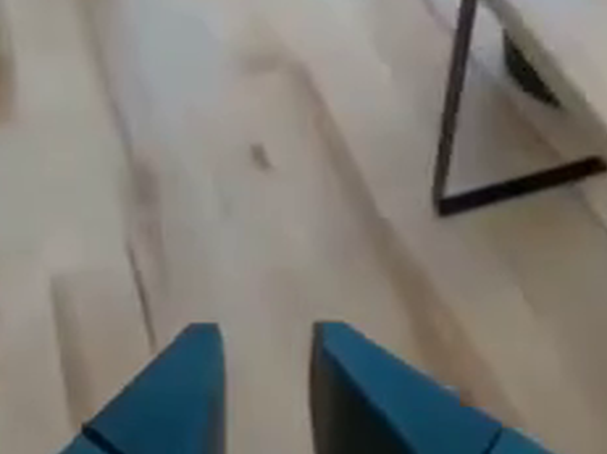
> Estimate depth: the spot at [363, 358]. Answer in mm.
About 95mm.
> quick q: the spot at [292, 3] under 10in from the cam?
No.
